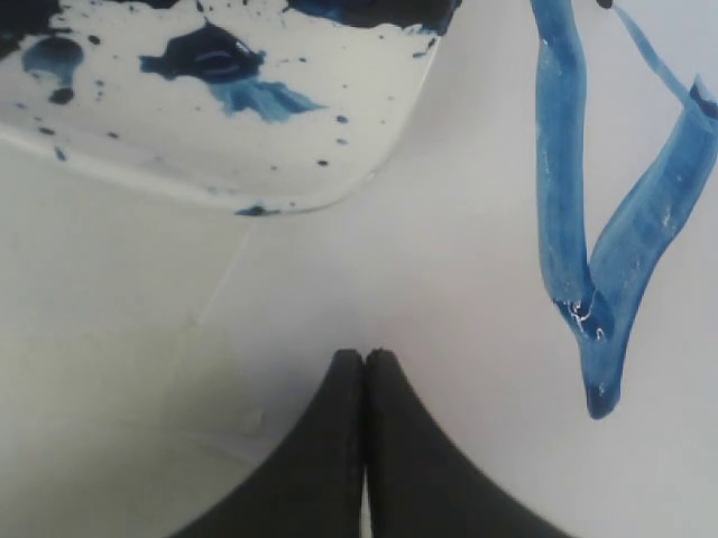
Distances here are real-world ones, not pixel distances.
Q: Determine the distance from point column 396, row 520 to point column 54, row 444. Roughly is fine.
A: Roughly 0.07m.
Q: camera to point column 537, row 383 distance pls
Roughly is fine.
A: Roughly 0.16m.
Q: depth from camera for point column 421, row 337
Roughly is fine.
A: Roughly 0.14m.
Q: Determine the distance from point column 537, row 383 to point column 241, row 253. Roughly is fine.
A: Roughly 0.09m.
Q: Could you tell me how far apart point column 519, row 304 and point column 328, row 28 really are? Roughly is fine.
A: Roughly 0.09m.
Q: What depth does the camera see point column 396, row 520 at? Roughly is fine.
A: Roughly 0.06m.
Q: How far does point column 519, row 304 lie from the point of view of this shot? Roughly is fine.
A: Roughly 0.16m.
Q: Camera distance of point column 54, row 444? Roughly is fine.
A: Roughly 0.10m.
